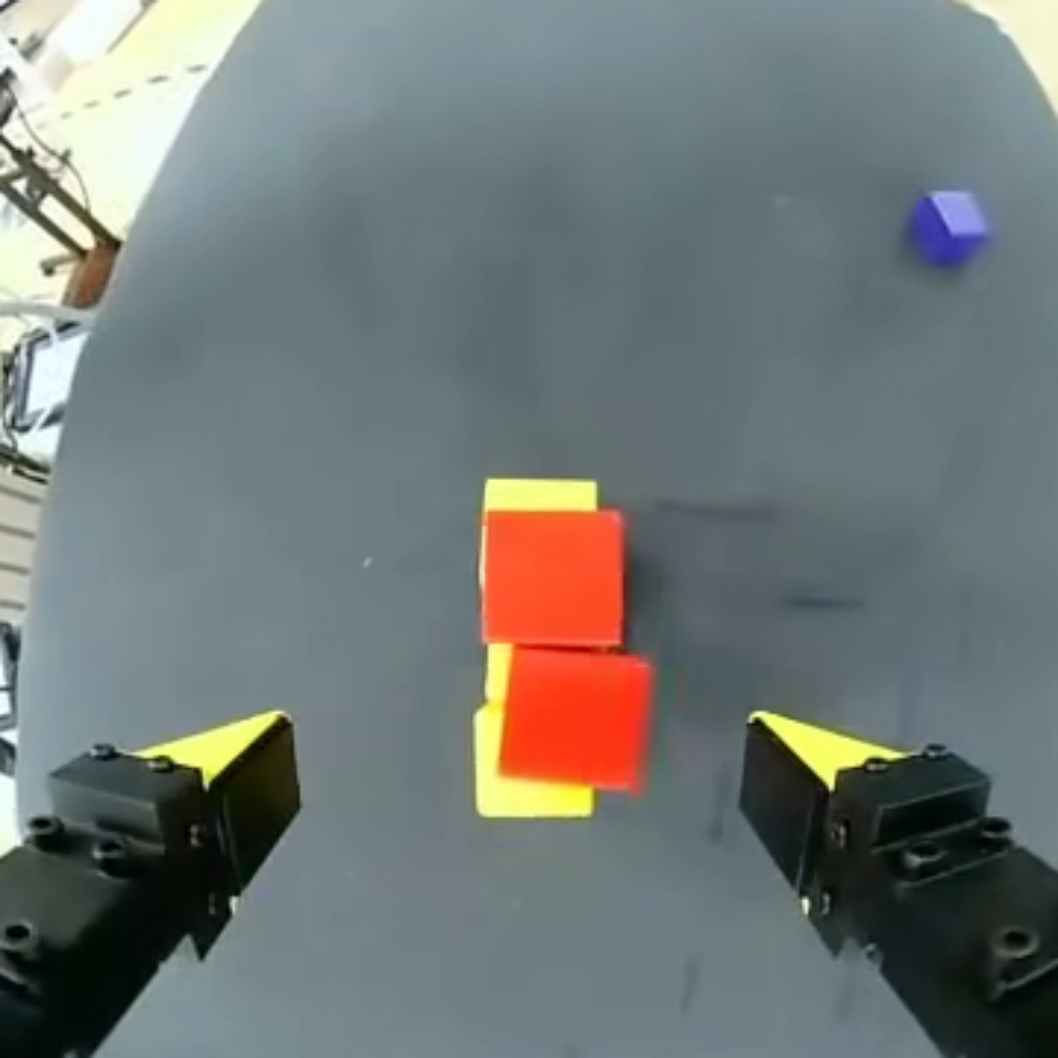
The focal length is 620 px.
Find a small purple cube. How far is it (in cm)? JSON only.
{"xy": [950, 230], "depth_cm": 24.5}
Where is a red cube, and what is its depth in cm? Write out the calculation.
Pixel: (577, 709)
Edge pixels: (504, 708), (647, 726)
Apparent size = sqrt((647 - 504)^2 + (726 - 708)^2) = 144 px
Actual size ≈ 3.1 cm
Depth = focal length * actual size / apparent size = 620 * 3.1 / 144 = 13.3 cm
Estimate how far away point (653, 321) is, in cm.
27.3
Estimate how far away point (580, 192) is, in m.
0.292
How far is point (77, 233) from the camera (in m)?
1.142
